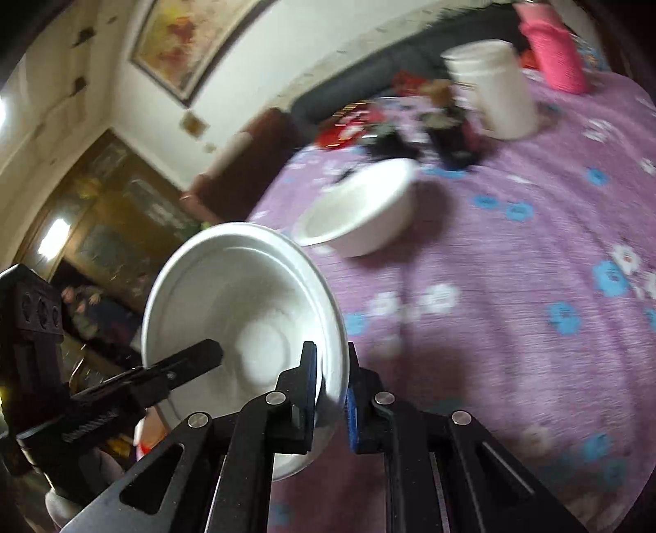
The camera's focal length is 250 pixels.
What's the length of the vector from the spot at pixel (470, 188) to the spot at pixel (305, 191)?
A) 314 millimetres
B) 458 millimetres
=> A)
What's the length of the vector from the spot at pixel (461, 395) to the spot at pixel (301, 274)?
A) 247 millimetres
B) 115 millimetres
C) 25 millimetres
D) 53 millimetres
=> B)
What's the length of the vector from the spot at pixel (307, 392) to the spot at pixel (149, 165)?
A) 1892 millimetres
B) 7103 millimetres
C) 3666 millimetres
D) 976 millimetres
=> C)
